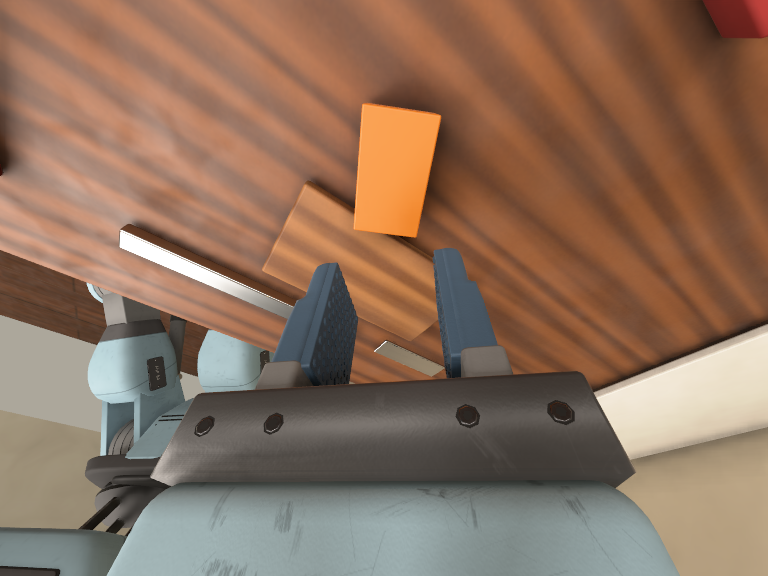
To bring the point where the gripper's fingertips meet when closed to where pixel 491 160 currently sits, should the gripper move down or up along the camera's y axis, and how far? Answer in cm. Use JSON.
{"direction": "up", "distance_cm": 7.1}

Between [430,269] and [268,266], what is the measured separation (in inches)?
4.58

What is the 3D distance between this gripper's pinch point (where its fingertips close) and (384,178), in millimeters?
56

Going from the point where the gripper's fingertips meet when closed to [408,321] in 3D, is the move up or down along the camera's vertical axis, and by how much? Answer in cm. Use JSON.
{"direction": "down", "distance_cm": 2.8}

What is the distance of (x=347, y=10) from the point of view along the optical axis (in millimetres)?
119

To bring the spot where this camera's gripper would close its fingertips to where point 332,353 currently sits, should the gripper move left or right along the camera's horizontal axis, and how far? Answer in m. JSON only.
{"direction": "left", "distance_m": 0.023}

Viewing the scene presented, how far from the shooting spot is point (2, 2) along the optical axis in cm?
12.2

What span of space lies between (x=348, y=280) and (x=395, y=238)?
0.049 meters

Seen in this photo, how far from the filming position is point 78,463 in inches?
104.59

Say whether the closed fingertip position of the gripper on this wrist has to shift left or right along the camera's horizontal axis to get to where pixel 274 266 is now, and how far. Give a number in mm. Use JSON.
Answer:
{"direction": "left", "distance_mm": 83}

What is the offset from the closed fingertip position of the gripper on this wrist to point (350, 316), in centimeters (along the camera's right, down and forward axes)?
(-1.9, 1.3, 0.1)

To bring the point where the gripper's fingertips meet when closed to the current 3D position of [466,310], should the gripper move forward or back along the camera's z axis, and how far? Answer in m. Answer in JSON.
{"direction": "back", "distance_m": 0.044}

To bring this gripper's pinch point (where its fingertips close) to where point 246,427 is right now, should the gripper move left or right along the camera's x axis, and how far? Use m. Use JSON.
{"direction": "left", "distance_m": 0.035}

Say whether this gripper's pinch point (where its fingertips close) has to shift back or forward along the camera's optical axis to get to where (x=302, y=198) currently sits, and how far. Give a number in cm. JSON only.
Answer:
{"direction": "forward", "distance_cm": 3.6}

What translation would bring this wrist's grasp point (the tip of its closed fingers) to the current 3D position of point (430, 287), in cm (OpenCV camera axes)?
(3.1, 0.0, 7.9)

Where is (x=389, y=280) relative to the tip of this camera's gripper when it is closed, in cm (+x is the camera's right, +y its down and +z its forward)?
(0.0, -0.6, 7.6)

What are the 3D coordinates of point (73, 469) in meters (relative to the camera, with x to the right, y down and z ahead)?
(-2.888, 1.688, 2.618)

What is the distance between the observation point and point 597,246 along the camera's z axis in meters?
0.190

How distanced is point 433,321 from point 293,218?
0.135 metres

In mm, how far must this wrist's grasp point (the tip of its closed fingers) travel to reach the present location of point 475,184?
86
